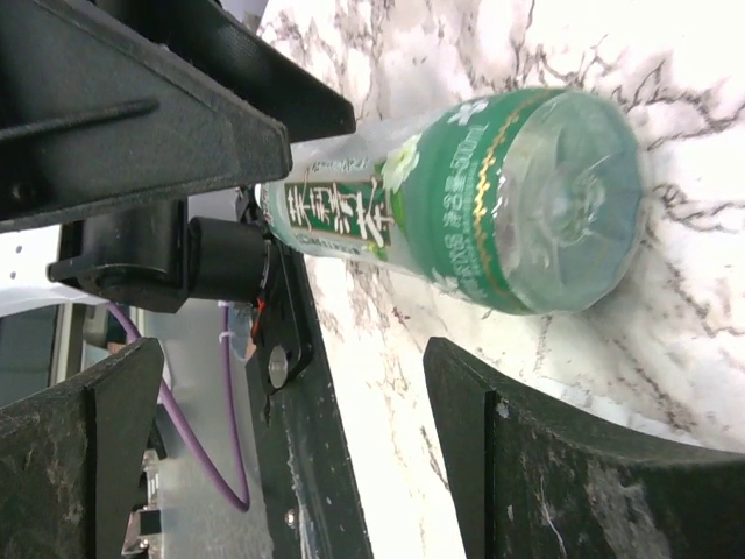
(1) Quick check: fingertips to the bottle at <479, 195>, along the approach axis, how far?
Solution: Approximately 15 mm.
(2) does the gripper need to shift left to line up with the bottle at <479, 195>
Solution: No.
